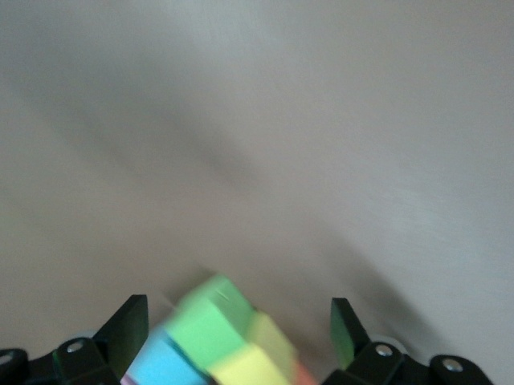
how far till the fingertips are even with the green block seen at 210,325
137 millimetres
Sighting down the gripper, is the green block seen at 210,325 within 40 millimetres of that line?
nope
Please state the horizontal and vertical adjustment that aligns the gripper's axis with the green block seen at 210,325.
39 millimetres to the left; 79 millimetres down
